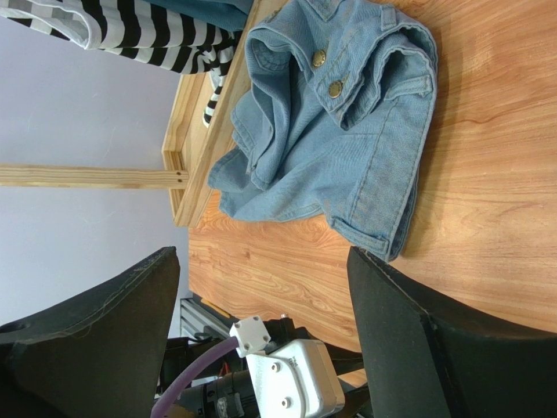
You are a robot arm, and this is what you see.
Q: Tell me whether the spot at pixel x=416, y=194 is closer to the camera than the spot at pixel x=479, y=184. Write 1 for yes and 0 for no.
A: 0
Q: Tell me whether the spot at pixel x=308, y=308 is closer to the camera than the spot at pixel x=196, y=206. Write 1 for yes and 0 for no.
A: 1
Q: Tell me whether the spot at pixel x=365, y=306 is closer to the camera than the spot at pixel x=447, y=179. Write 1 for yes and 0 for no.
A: 1
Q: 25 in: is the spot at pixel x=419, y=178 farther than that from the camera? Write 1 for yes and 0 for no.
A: 0
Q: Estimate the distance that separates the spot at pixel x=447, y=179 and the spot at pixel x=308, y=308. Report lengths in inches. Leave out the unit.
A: 9.6
